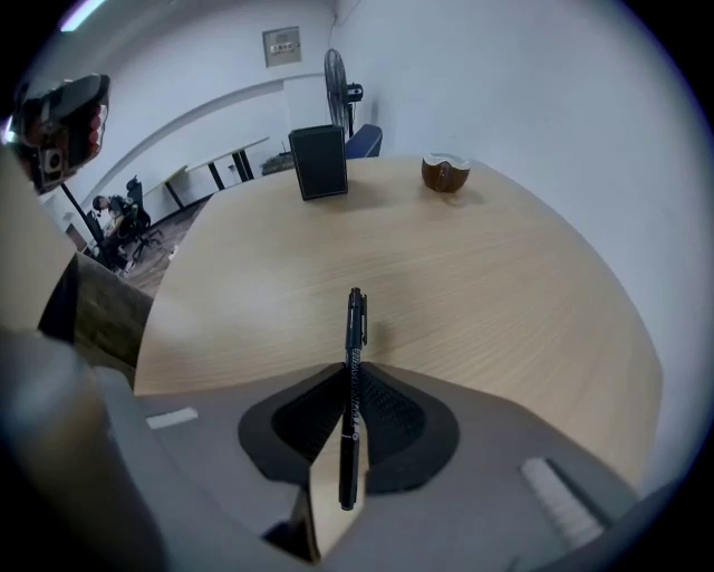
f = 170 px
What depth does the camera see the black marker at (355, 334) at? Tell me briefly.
Looks like 11.3 centimeters.
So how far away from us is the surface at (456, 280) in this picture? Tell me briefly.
Approximately 19.2 centimeters.
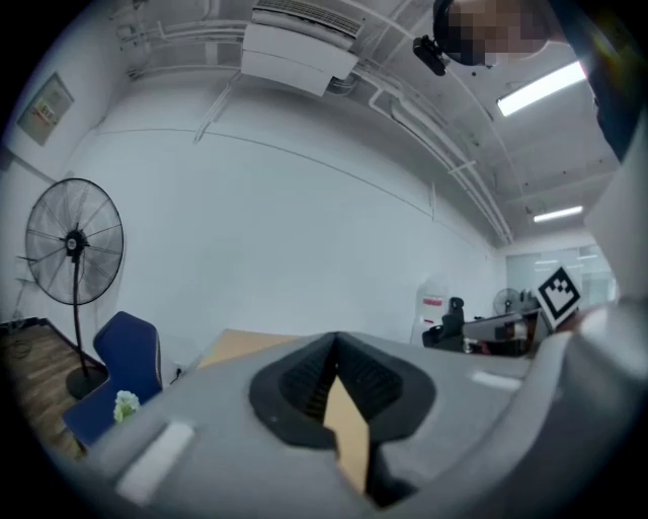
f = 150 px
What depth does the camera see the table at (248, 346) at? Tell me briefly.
Looks like 67.6 centimeters.
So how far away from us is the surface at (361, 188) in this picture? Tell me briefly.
Approximately 137.2 centimeters.
